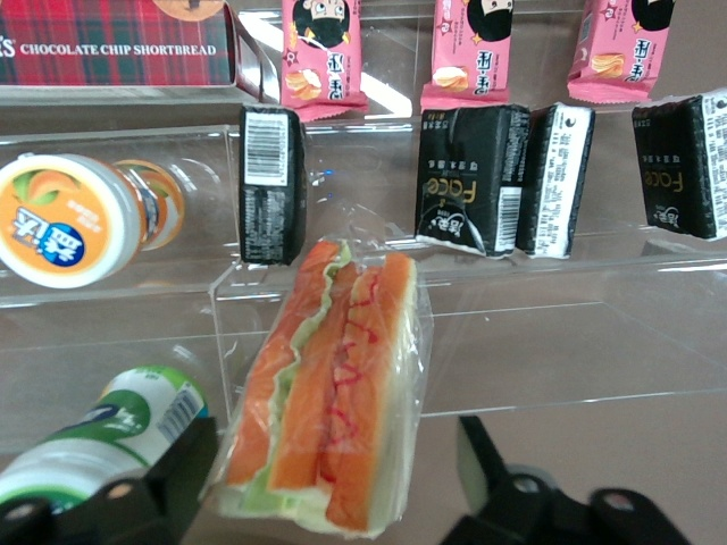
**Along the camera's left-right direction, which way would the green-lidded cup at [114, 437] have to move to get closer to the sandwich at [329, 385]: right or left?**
right

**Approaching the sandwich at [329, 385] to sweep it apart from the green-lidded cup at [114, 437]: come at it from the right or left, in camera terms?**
left

